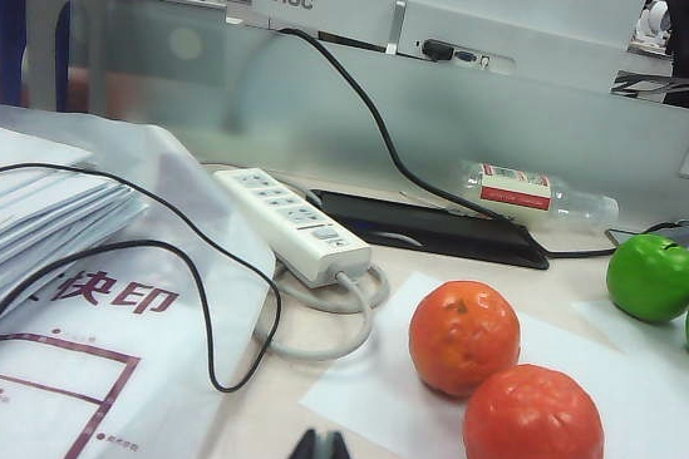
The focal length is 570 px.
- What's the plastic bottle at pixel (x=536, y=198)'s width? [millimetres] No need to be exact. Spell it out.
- fifty-nine millimetres
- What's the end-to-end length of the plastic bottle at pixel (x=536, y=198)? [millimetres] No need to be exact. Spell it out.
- one hundred ninety-seven millimetres
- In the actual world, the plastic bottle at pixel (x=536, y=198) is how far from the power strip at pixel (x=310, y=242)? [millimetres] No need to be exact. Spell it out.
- three hundred three millimetres
